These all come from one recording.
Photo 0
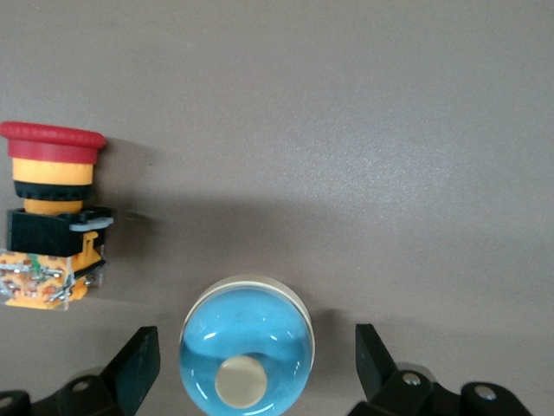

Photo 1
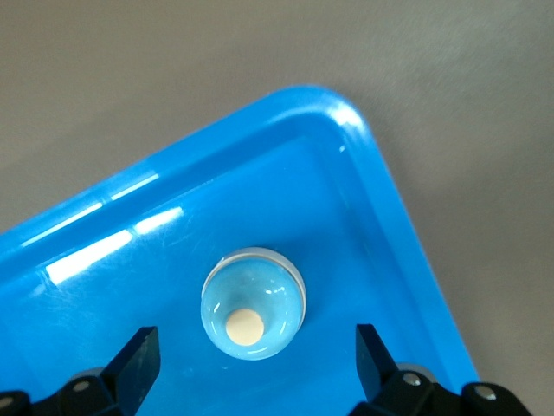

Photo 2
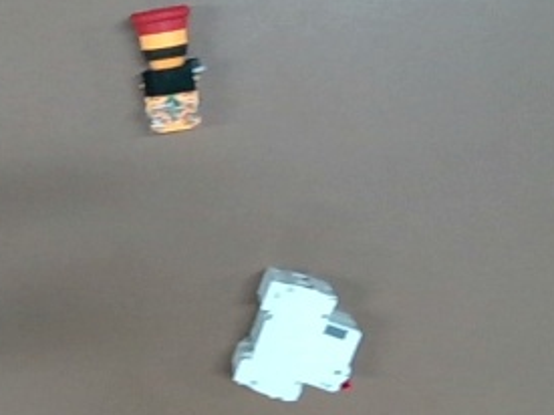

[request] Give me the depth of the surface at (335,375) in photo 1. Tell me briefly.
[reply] About 21.9 centimetres.
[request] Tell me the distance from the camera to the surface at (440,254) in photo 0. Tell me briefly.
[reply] 16.5 centimetres.
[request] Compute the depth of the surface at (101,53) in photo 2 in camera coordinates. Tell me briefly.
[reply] I'd say 50.0 centimetres.
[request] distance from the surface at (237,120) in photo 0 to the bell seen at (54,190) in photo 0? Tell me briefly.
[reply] I get 8.4 centimetres.
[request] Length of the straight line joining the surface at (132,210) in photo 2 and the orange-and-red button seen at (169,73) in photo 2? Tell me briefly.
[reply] Straight line: 10.1 centimetres.
